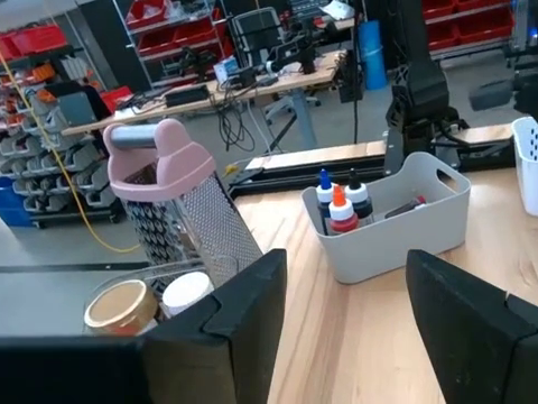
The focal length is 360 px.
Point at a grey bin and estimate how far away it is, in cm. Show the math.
Pixel: (386, 226)
Edge pixels: (319, 240), (470, 189)
Size in pixels = sqrt((470 - 319)^2 + (240 - 189)^2) = 159 px
Actual size ≈ 18.1 cm
Distance = focal length * actual size / size in pixels = 360 * 18.1 / 159 = 41.0 cm
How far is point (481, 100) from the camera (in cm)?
32.4
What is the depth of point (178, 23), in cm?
434.8
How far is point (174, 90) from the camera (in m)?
2.266
